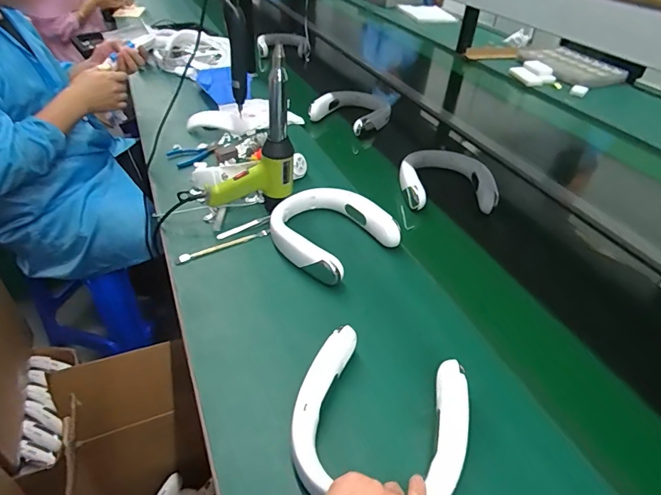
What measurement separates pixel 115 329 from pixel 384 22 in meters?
2.317

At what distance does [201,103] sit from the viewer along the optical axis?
124.5 cm

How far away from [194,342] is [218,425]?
135 millimetres

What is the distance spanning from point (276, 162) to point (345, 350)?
367mm

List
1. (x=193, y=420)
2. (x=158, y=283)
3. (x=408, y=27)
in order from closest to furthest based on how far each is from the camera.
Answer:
(x=193, y=420) < (x=158, y=283) < (x=408, y=27)

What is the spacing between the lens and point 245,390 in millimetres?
545

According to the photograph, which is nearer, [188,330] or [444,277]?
[188,330]

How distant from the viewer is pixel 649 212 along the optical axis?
1618 millimetres

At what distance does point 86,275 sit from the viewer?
1089 millimetres

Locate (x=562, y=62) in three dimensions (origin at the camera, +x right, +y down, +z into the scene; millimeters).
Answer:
(893, -717, 1616)

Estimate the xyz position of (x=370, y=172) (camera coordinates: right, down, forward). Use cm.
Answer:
(10.2, -20.0, 110.5)

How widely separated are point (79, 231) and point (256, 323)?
0.628m

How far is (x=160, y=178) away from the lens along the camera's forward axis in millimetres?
901

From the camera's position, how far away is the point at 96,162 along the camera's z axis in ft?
3.420

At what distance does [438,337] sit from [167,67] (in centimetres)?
123.4

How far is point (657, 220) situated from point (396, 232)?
141.5 cm

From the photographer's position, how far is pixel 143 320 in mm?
1345

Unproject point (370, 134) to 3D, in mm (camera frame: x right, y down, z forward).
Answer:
(106, -309, 1139)

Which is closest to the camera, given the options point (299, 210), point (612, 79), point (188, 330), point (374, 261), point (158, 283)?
point (188, 330)

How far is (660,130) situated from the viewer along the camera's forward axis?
56.12 inches

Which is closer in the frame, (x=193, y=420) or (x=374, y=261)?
(x=374, y=261)

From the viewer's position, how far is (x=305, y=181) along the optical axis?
916 millimetres

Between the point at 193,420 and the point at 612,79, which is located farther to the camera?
the point at 612,79
